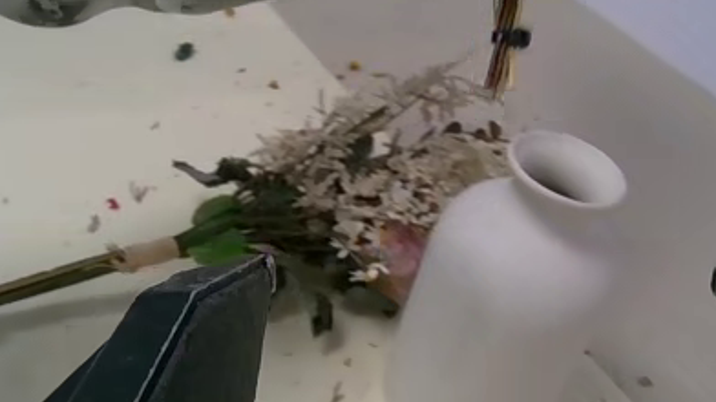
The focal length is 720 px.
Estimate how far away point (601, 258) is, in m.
0.268
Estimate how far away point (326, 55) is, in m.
0.582
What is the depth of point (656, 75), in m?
0.749
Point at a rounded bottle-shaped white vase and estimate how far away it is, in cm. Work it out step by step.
Location: (515, 276)
Opposite edges: (423, 262), (591, 332)
Apparent size = sqrt((591 - 423)^2 + (332 - 262)^2) = 182 px
Real size: about 7.1 cm
Depth = focal length * real size / apparent size = 720 * 7.1 / 182 = 28.1 cm
